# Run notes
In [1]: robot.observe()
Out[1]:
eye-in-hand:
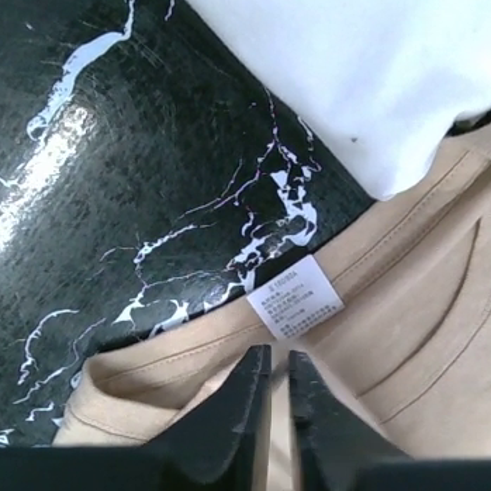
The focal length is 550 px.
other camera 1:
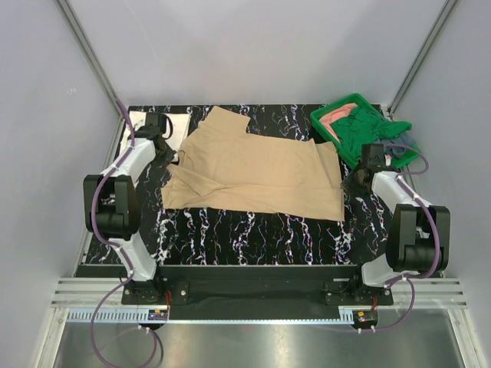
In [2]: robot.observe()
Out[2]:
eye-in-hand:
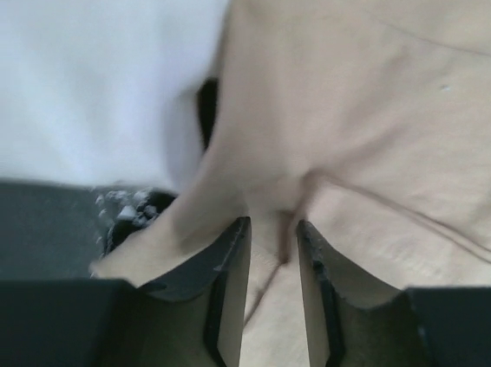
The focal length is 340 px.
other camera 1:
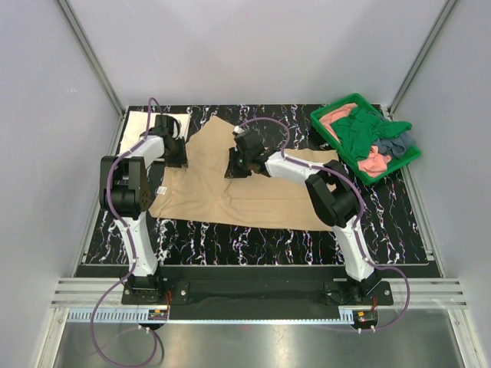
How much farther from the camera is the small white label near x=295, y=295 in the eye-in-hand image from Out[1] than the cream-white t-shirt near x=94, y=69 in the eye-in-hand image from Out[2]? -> 12.3 cm
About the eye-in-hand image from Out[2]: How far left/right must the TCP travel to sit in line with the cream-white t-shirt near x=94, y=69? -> Left 5.2 cm
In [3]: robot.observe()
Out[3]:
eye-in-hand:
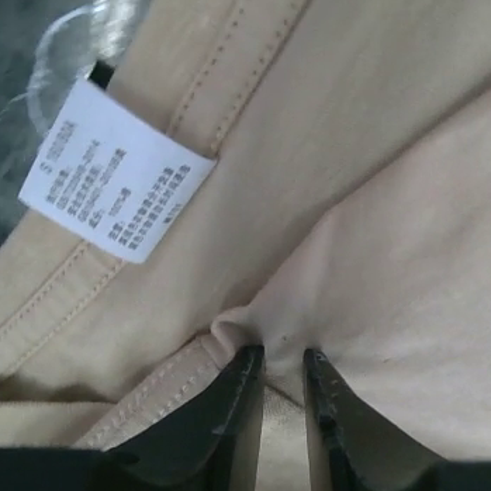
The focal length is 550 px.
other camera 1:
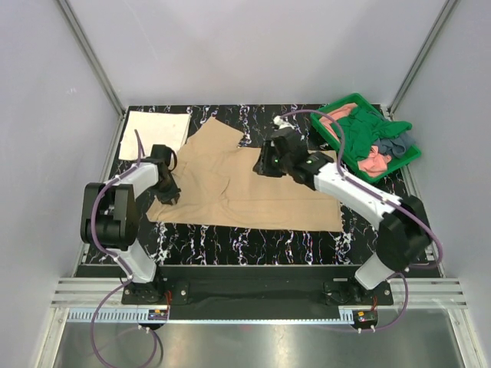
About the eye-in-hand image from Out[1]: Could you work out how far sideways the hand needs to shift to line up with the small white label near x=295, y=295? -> Right 0.5 cm
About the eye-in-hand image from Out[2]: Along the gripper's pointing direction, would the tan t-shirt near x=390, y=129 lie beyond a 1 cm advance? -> Yes
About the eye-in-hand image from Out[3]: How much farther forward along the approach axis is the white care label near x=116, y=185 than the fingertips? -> Around 1.2 cm
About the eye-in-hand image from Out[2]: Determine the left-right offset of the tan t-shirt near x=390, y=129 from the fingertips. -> Right 5.2 cm
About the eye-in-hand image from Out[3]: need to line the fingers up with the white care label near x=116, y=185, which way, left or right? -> Left
